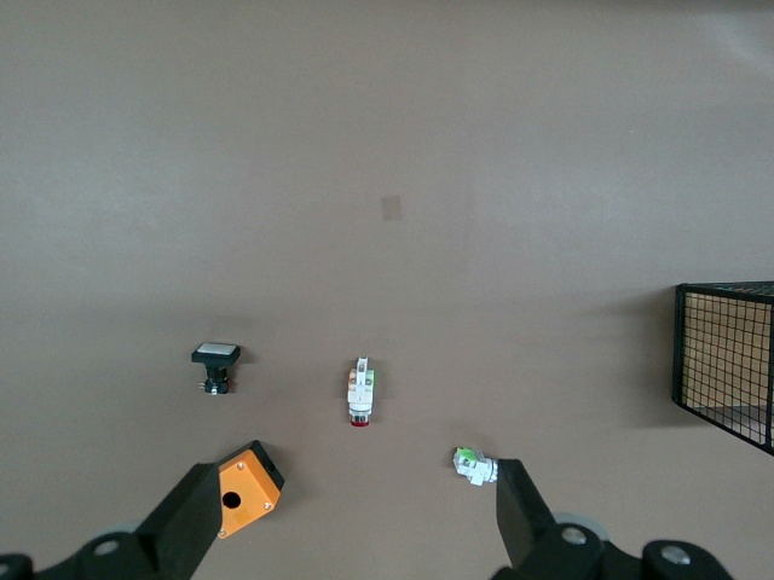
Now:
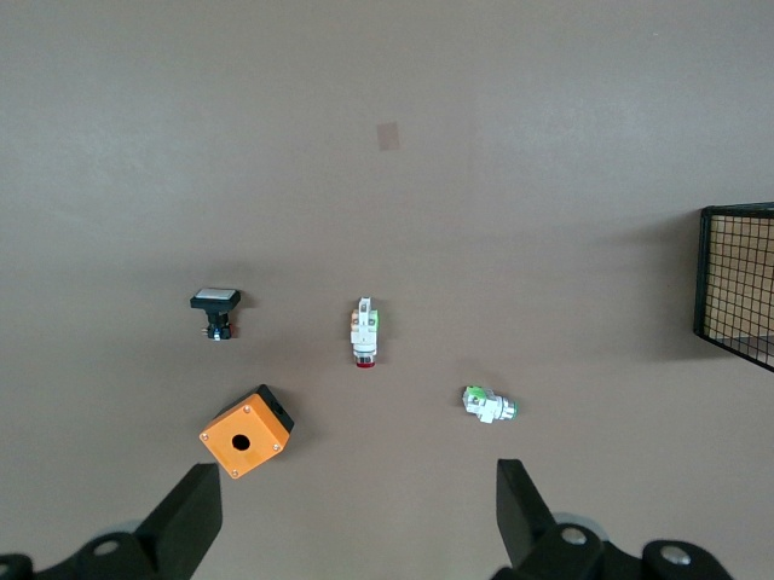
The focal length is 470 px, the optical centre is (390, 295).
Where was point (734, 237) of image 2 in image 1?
[706, 313]
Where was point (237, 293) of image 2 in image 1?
[238, 348]
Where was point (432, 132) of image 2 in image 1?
[432, 206]
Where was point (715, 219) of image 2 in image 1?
[688, 296]
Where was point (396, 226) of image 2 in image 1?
[395, 291]
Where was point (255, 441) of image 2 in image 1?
[246, 499]
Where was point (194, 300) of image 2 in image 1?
[195, 354]
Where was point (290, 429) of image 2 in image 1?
[281, 487]
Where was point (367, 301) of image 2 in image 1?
[364, 361]
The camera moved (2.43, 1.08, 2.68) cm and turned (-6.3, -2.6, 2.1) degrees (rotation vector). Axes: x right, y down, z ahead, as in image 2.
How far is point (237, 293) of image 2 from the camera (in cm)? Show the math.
Same point in image 1: (238, 348)
Lens distortion: small
With the camera's turn undone = (238, 348) rotated by (6.3, 2.6, -2.1) degrees = (263, 301)
Disparity in x = 263 - 237 = 26 px
Pixels from centre = 263 - 390 = -127 px
Depth = (focal length * move right - pixels from centre * move ahead) / disparity = (470 * 2.43 - (-127) * 2.68) / 26 = (1142.1 - (-340.36)) / 26 = 1482.46 / 26 = 57.0 cm
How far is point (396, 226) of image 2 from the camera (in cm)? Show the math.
Same point in image 1: (395, 291)
Lens distortion: small
With the camera's turn undone = (395, 291) rotated by (6.3, 2.6, -2.1) degrees = (415, 238)
Disparity in x = 415 - 396 = 19 px
Pixels from centre = 415 - 390 = 25 px
Depth = (focal length * move right - pixels from centre * move ahead) / disparity = (470 * 2.43 - 25 * 2.68) / 19 = (1142.1 - 67) / 19 = 1075.1 / 19 = 56.6 cm
